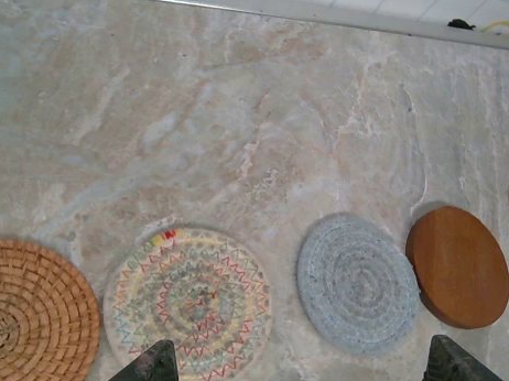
### Scanning sideways across the image, starting from which edge, right or left, would the grey coaster at column 358, row 282 turn up later? Format: JSON
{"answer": "left"}

### If the robot was trying to centre the grey coaster at column 358, row 282, did its aim overshoot to the right? Format: JSON
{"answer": "no"}

### From the middle of the image, which direction, right or left, should a sideways sweep go so that it meets the wooden coaster at column 457, row 265 on its way to the border? Format: JSON
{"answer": "right"}

### Which side edge, left or right, would the wicker coaster at column 6, row 337 leave the frame through if it took the shortest horizontal path out? Format: JSON
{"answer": "left"}

